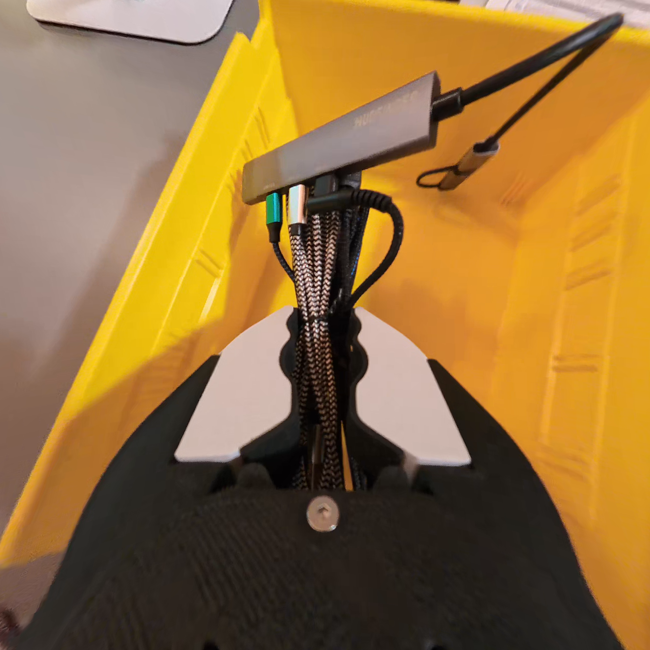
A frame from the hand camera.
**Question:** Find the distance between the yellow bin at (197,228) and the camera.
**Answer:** 5.5 in

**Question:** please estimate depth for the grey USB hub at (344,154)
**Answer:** 4.2 in

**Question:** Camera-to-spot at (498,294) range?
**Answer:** 8.0 in

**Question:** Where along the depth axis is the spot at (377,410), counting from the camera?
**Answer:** 3.0 in

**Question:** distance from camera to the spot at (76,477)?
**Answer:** 4.4 in

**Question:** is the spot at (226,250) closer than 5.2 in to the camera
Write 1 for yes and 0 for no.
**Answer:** 0

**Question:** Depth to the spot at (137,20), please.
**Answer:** 11.1 in

